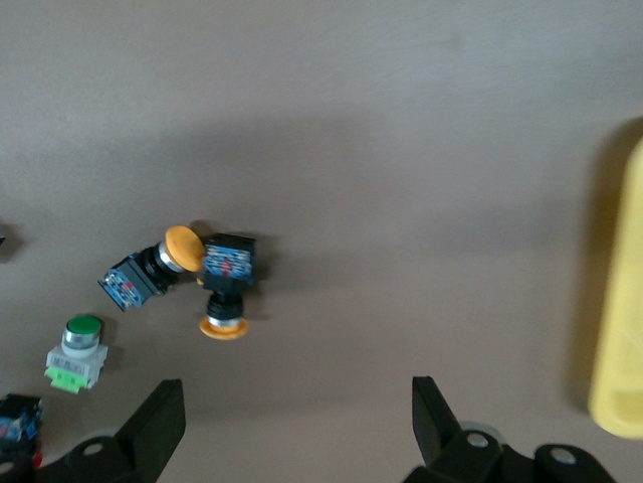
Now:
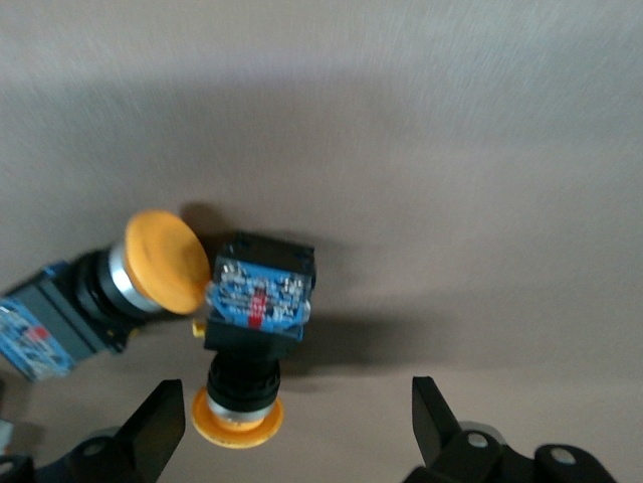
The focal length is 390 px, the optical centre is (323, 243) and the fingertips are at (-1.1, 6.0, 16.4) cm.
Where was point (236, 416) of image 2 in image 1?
[221, 322]
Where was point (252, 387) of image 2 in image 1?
[228, 307]
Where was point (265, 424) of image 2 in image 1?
[237, 327]
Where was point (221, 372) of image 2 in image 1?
[212, 301]
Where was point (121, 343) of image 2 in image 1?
[164, 289]
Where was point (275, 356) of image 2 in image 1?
[237, 291]
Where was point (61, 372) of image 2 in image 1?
[137, 305]
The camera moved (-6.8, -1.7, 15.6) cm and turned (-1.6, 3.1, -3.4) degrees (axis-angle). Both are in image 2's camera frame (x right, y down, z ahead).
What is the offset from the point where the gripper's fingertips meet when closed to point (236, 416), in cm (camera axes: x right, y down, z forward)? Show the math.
In image 1: (221, 322)
Lens distortion: small
Without the rotation = (221, 322) rotated by (1.6, -3.1, 3.4) degrees = (194, 305)
Disparity in y = 305 - 416 = -111 px
Pixels from centre = 305 - 243 = 62 px
Depth = (focal length * move down - pixels from centre * move ahead) / disparity = (390 * (-1.7) - 62 * 15.6) / (-111) = (-663 - 967.2) / (-111) = -1630.2 / (-111) = 14.7 cm
Right of the camera = (x - centre x) * depth / focal length = (236 - 323) * 14.7 / 390 = -3.3 cm
Down from the camera = (y - centre y) * depth / focal length = (416 - 243) * 14.7 / 390 = 6.5 cm
Offset = (right, down, depth) - fingertips = (-3.3, 6.5, 14.7) - (-1.1, 6.0, 16.4) = (-2.2, 0.5, -1.7) cm
Between the fingers? maybe
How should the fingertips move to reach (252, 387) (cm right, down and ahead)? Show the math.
In image 1: (228, 307)
Lens distortion: small
Without the rotation = (228, 307) rotated by (1.6, -3.1, 3.4) degrees = (202, 290)
Disparity in y = 290 - 387 = -97 px
Pixels from centre = 290 - 243 = 47 px
Depth = (focal length * move down - pixels from centre * move ahead) / disparity = (390 * (-1.7) - 47 * 15.6) / (-97) = (-663 - 733.2) / (-97) = -1396.2 / (-97) = 14.4 cm
Right of the camera = (x - centre x) * depth / focal length = (252 - 323) * 14.4 / 390 = -2.6 cm
Down from the camera = (y - centre y) * depth / focal length = (387 - 243) * 14.4 / 390 = 5.3 cm
Offset = (right, down, depth) - fingertips = (-2.6, 5.3, 14.4) - (-1.1, 6.0, 16.4) = (-1.5, -0.7, -2.0) cm
Between the fingers? yes
